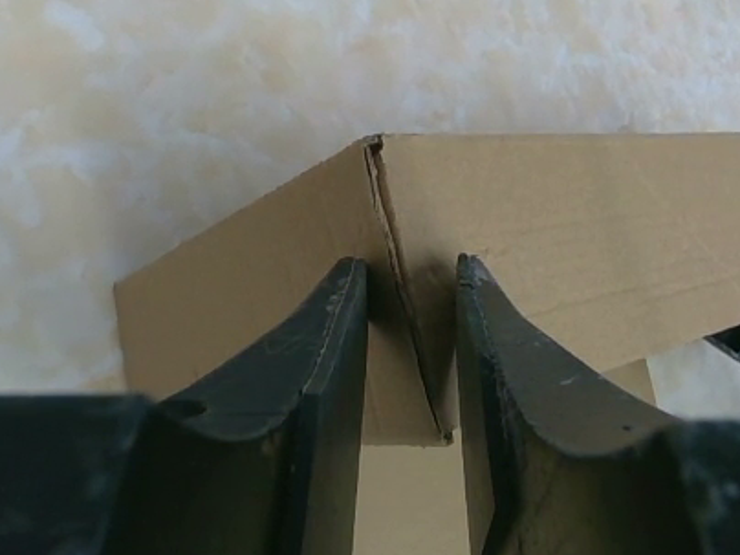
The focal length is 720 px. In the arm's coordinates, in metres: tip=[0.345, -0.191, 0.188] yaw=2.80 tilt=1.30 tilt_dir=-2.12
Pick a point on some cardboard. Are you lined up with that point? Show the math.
Cardboard: pixel (638, 246)
Going straight down, the gripper lands at: (409, 276)
Gap right in the image: about 0.072 m
Gap up in the image: about 0.017 m
Image right, in the arm's axes = (cos(yaw), sin(yaw)) = (cos(2.80), sin(2.80)) = (-0.942, 0.335)
Image up, in the arm's axes = (-sin(yaw), cos(yaw)) = (-0.335, -0.942)
Move = gap right * image right + gap up * image up = 0.072 * (-0.942, 0.335) + 0.017 * (-0.335, -0.942) = (-0.074, 0.008) m
New position = tip + move = (0.345, -0.191) + (-0.074, 0.008) = (0.271, -0.183) m
Length of the move = sqrt((-0.074)^2 + 0.008^2) = 0.074 m
Lined up (within 0.02 m)? 0.074 >= 0.02, so no
